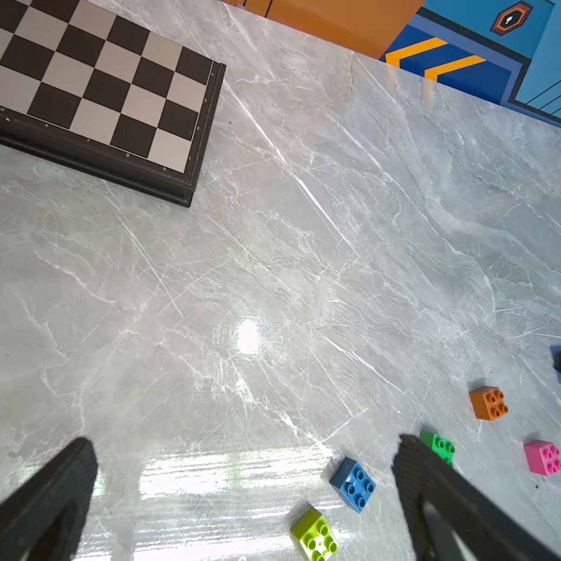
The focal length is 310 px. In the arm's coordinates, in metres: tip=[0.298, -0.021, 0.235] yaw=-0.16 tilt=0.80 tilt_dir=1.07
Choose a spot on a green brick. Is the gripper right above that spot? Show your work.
Green brick: pixel (314, 536)
Going straight down, the gripper lands at: (171, 398)
Gap right in the image ≈ 0.136 m
Gap up in the image ≈ -0.117 m
Image right, in the arm's axes = (cos(yaw), sin(yaw)) = (cos(-0.16), sin(-0.16)) = (0.987, -0.159)
Image up, in the arm's axes = (-sin(yaw), cos(yaw)) = (0.159, 0.987)
Move = gap right × image right + gap up × image up = 0.136 × (0.987, -0.159) + (-0.117) × (0.159, 0.987) = (0.116, -0.137) m
Target = tip + move = (0.298, -0.021) + (0.116, -0.137) = (0.414, -0.158) m
Distance to move = √(0.116² + (-0.137)²) = 0.180 m
Lined up (within 0.02 m)? 0.180 ≥ 0.02, so no
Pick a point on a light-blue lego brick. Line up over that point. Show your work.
Light-blue lego brick: pixel (352, 484)
Going straight down, the gripper lands at: (171, 398)
Gap right in the image ≈ 0.180 m
Gap up in the image ≈ -0.079 m
Image right, in the arm's axes = (cos(yaw), sin(yaw)) = (cos(-0.16), sin(-0.16)) = (0.987, -0.159)
Image up, in the arm's axes = (-sin(yaw), cos(yaw)) = (0.159, 0.987)
Move = gap right × image right + gap up × image up = 0.180 × (0.987, -0.159) + (-0.079) × (0.159, 0.987) = (0.165, -0.107) m
Target = tip + move = (0.298, -0.021) + (0.165, -0.107) = (0.463, -0.128) m
Distance to move = √(0.165² + (-0.107)²) = 0.197 m
Lined up already (within 0.02 m)? 0.197 ≥ 0.02, so no
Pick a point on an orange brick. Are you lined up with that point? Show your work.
Orange brick: pixel (489, 406)
Going straight down, the gripper lands at: (171, 398)
Gap right in the image ≈ 0.394 m
Gap up in the image ≈ -0.018 m
Image right, in the arm's axes = (cos(yaw), sin(yaw)) = (cos(-0.16), sin(-0.16)) = (0.987, -0.159)
Image up, in the arm's axes = (-sin(yaw), cos(yaw)) = (0.159, 0.987)
Move = gap right × image right + gap up × image up = 0.394 × (0.987, -0.159) + (-0.018) × (0.159, 0.987) = (0.386, -0.080) m
Target = tip + move = (0.298, -0.021) + (0.386, -0.080) = (0.684, -0.101) m
Distance to move = √(0.386² + (-0.080)²) = 0.394 m
Lined up (within 0.02 m)? 0.394 ≥ 0.02, so no
